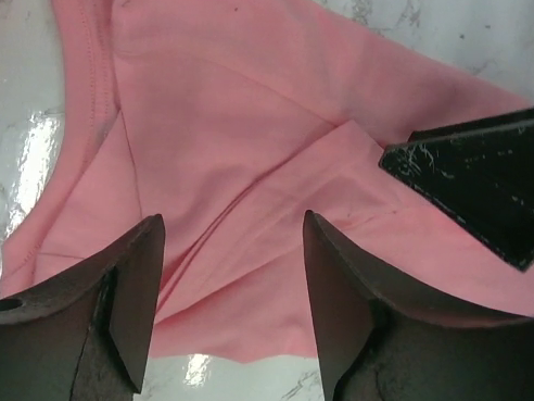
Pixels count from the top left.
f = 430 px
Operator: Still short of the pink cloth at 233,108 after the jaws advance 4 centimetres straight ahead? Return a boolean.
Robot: True
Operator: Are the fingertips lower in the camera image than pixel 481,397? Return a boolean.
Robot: False
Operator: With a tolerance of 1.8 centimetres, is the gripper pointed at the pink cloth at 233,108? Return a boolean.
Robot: False
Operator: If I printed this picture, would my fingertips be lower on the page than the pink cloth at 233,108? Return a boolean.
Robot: True
